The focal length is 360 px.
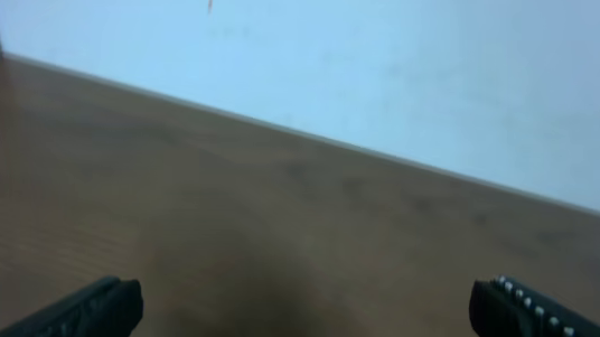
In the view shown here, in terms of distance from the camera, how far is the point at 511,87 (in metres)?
0.512

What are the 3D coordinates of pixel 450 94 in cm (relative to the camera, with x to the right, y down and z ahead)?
(22.4, -11.0, 53.4)

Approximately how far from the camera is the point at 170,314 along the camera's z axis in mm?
340

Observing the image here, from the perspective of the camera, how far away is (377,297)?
39.9cm

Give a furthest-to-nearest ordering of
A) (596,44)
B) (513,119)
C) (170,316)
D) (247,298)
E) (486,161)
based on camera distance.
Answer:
1. (486,161)
2. (513,119)
3. (596,44)
4. (247,298)
5. (170,316)

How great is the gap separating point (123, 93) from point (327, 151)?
342 millimetres

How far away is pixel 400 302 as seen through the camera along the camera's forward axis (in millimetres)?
398

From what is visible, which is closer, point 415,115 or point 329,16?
point 329,16

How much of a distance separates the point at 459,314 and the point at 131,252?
14.33 inches

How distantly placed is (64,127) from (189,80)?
19.0cm

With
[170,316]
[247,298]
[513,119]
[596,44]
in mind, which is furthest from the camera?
[513,119]

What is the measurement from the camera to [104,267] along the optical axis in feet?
1.191

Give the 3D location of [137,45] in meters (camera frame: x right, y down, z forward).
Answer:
(-0.253, -0.191, 0.569)

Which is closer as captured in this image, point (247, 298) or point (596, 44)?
point (247, 298)

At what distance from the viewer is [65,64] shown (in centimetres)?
61.3

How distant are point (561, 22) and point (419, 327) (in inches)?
16.46

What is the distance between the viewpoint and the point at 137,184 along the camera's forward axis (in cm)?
45.4

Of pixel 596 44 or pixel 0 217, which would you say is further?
pixel 596 44

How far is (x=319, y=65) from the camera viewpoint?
540 millimetres

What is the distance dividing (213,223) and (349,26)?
12.55 inches

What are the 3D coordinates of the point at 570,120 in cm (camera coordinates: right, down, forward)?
(40.3, -7.2, 52.6)

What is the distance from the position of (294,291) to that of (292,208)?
120 mm

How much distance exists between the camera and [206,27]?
53.5 centimetres
